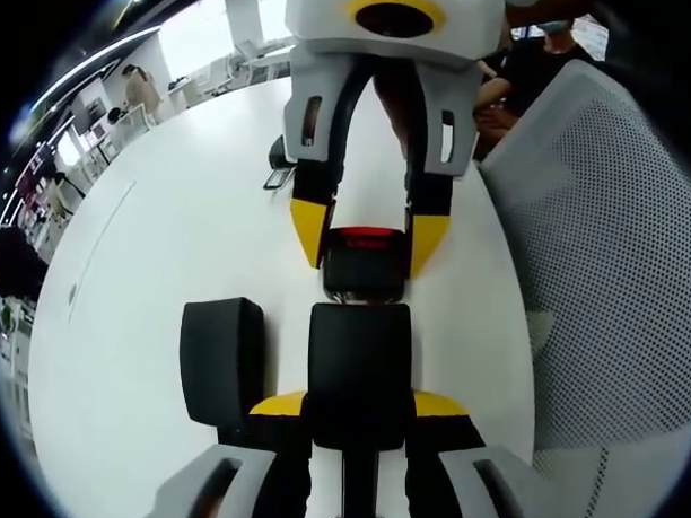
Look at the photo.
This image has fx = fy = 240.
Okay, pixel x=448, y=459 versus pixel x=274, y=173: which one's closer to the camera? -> Pixel x=448, y=459
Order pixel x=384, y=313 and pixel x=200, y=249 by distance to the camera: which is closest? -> Pixel x=384, y=313
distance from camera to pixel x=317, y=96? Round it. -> 11 centimeters
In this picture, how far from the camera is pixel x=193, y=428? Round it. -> 11 centimeters
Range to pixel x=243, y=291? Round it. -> 16 centimeters
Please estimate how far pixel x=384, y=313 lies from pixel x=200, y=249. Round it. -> 17 centimeters
